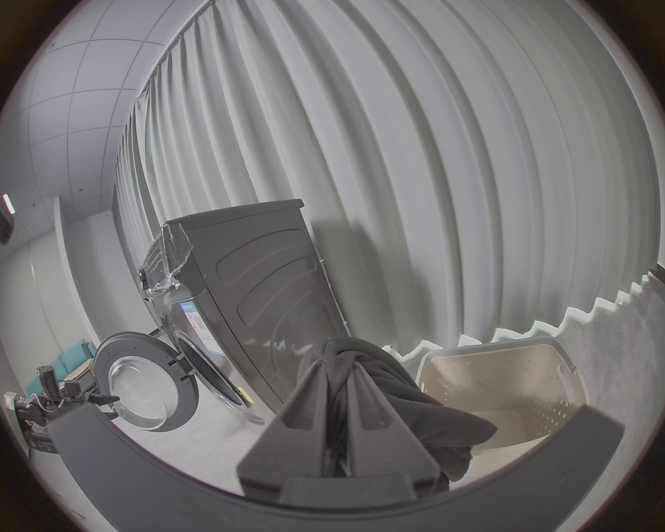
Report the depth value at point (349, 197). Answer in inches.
Approximately 26.3 in.
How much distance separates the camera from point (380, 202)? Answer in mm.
Approximately 631 mm.
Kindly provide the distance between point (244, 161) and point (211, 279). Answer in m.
Approximately 0.835 m.
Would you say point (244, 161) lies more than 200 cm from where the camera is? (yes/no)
No.
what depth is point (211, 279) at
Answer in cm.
Approximately 26.3 cm.
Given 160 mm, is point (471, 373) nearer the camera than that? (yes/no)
No.
